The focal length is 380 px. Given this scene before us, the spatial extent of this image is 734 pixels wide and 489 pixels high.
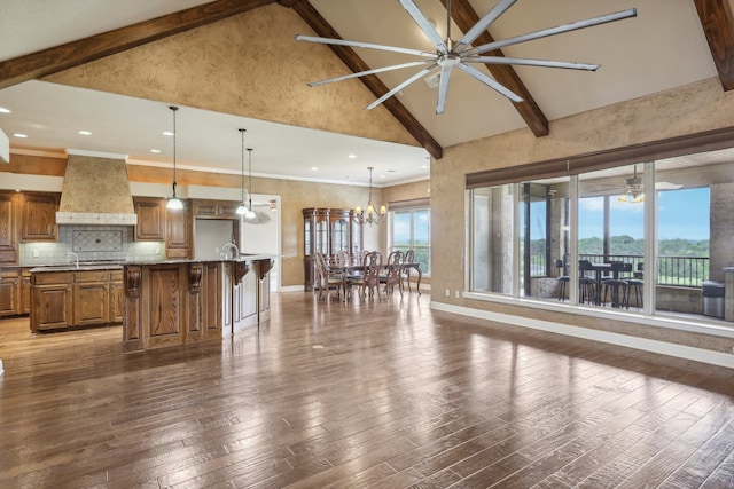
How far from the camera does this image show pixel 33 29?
3312mm

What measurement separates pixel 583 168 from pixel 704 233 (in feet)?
5.12

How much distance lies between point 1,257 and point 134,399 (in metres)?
5.83

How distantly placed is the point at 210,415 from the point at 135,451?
56 cm

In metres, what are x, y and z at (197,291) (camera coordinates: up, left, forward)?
(-0.62, 2.22, 4.95)

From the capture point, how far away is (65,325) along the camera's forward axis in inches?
220

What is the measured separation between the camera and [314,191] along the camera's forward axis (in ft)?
35.2

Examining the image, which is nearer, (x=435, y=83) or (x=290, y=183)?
(x=435, y=83)

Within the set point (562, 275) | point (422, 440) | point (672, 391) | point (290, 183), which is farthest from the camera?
point (290, 183)

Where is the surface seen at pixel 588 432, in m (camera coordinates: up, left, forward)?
(-1.30, -1.54, 2.62)

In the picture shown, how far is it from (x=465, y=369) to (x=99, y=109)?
5.53 metres

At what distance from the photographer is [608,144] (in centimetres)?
493

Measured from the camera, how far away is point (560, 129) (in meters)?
5.45

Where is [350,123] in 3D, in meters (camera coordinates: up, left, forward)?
(2.00, 0.27, 6.21)

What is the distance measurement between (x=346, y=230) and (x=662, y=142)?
7603mm

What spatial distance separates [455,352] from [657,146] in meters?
3.44

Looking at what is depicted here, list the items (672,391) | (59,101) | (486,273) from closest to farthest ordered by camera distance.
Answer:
1. (672,391)
2. (59,101)
3. (486,273)

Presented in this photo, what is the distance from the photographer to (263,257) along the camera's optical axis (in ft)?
18.9

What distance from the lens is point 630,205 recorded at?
5.08 meters

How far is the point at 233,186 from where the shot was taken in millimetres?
9461

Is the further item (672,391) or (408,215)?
(408,215)

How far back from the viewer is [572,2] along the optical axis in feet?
13.0
